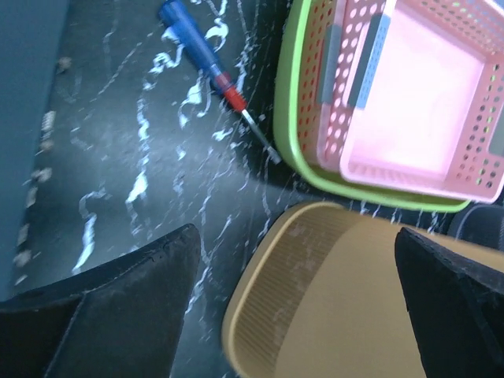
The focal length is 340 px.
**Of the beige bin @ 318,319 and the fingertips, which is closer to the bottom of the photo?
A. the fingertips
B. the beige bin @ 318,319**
B

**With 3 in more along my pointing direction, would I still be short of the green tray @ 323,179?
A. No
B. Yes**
B

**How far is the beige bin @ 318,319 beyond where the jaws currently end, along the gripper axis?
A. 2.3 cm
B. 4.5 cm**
A

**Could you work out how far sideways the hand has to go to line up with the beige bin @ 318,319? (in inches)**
0.7 in to the right

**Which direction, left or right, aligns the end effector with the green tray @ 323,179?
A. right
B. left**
A

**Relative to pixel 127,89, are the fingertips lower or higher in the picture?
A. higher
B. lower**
B

